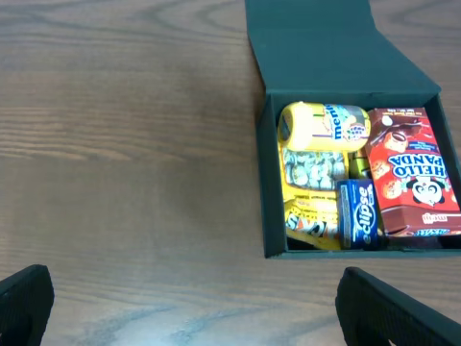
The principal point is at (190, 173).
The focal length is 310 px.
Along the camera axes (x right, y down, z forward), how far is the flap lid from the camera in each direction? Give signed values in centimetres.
18.2, -16.6, 42.5
